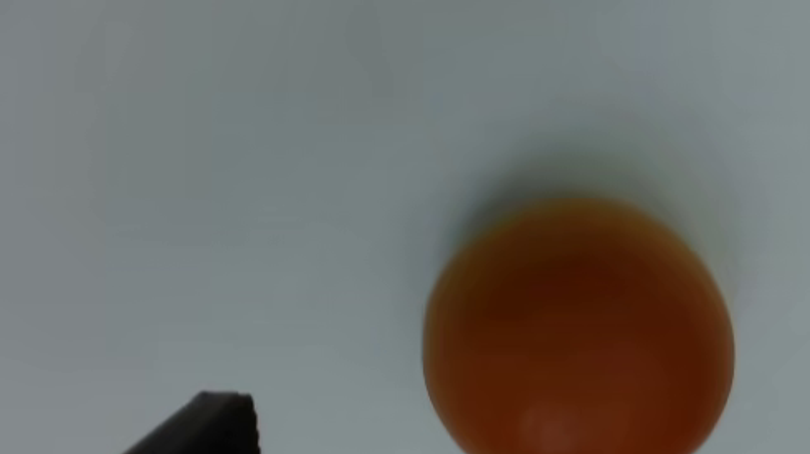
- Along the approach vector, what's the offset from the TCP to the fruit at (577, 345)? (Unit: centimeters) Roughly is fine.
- About 7 centimeters along the axis.
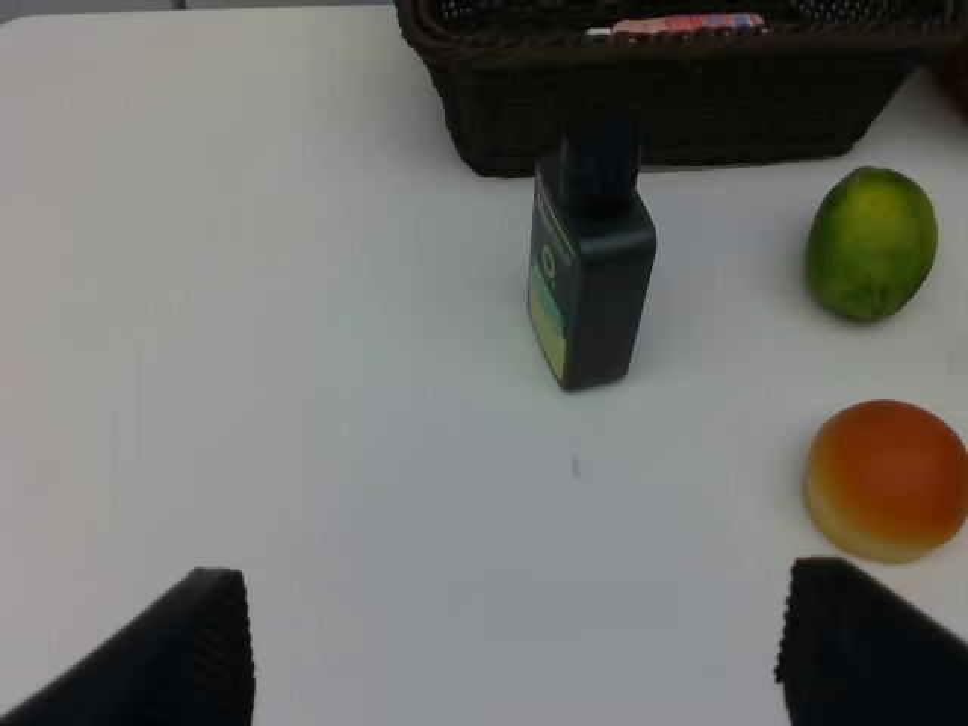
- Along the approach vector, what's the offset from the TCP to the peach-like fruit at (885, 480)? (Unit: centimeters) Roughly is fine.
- About 20 centimeters along the axis.
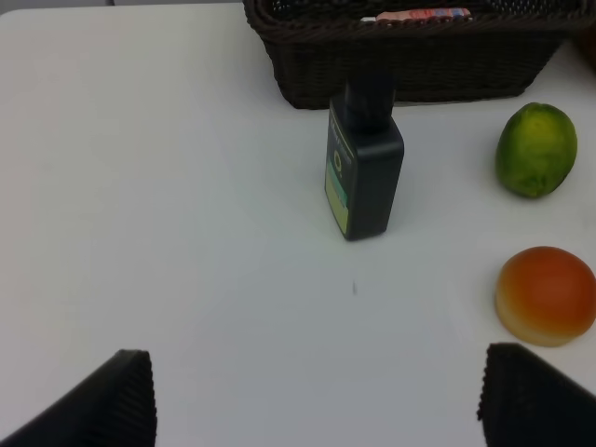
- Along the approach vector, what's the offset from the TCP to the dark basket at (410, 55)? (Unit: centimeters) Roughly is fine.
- About 39 centimeters along the axis.
